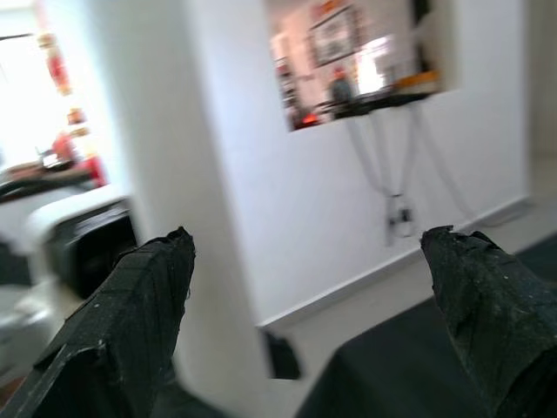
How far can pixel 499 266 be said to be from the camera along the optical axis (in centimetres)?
7.7

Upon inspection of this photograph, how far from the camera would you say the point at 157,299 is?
0.079 meters

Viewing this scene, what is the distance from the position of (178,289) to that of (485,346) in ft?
0.238

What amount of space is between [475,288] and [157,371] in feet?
0.232

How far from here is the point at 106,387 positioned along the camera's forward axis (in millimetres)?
61

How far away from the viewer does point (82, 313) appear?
6.5 centimetres

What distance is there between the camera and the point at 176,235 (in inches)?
4.05

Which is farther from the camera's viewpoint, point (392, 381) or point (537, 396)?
point (392, 381)

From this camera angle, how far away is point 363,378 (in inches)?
12.60

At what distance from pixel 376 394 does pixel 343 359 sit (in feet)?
0.168

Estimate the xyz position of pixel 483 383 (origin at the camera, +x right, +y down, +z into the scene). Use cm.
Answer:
(4.3, 3.8, 7.5)

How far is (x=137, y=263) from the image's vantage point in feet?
0.261

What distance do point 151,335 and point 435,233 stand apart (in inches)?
3.14

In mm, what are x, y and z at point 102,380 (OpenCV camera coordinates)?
(-31, 30, 61)

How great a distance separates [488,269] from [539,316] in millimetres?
16

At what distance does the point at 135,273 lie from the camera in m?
0.075

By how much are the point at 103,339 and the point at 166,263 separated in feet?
0.094

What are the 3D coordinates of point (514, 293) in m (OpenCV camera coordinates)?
(0.045, 0.017, 0.068)

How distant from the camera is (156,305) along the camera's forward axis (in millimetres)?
78

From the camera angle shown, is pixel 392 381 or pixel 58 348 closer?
pixel 58 348
